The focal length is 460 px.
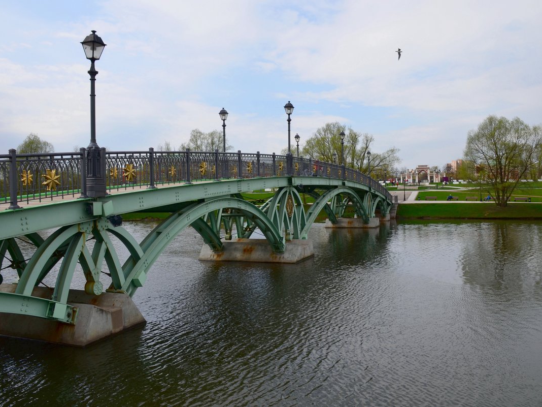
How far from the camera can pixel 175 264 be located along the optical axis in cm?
2410

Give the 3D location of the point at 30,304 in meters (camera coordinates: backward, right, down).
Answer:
(-9.82, -5.13, 2.16)

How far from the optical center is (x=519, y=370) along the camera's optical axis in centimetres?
1027

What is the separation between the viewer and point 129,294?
1305cm

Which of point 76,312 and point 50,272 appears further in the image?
point 50,272

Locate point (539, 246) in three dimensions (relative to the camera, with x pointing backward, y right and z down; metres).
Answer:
(-28.68, 16.70, 2.68)

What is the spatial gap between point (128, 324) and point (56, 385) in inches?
127

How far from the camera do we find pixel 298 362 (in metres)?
10.9

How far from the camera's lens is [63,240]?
10341 millimetres

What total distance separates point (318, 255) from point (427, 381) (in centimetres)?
1740

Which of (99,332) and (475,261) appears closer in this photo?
(99,332)

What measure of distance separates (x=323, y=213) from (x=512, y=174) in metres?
21.6

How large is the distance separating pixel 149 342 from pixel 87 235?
3270 mm

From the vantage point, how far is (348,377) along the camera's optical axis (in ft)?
33.0

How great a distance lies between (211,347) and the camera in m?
11.9

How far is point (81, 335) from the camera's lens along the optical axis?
11.3 meters

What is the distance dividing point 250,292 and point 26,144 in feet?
157

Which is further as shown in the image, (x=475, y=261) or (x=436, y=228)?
(x=436, y=228)

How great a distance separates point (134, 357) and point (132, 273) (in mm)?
2617

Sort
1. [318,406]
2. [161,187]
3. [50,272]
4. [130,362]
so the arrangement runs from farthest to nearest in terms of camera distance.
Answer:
[50,272], [161,187], [130,362], [318,406]

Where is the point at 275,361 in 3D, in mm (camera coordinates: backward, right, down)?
(-10985, 103, 3762)

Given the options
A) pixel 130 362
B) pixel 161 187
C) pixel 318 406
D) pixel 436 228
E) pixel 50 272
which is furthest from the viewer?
pixel 436 228

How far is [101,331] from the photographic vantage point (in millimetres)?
11733
